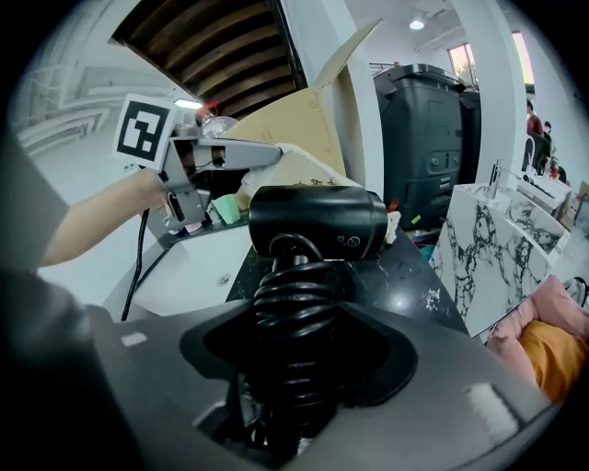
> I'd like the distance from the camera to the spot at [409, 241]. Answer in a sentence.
The spot at [409, 241] has a depth from the camera of 17.5 centimeters.
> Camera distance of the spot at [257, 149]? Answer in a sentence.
The depth of the spot at [257, 149] is 13.3 centimeters.
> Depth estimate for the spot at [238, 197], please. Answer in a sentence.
Along the camera's viewing axis, the spot at [238, 197] is 46.4 centimeters out.
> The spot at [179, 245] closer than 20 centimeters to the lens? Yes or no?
no
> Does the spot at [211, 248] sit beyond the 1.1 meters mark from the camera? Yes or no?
no
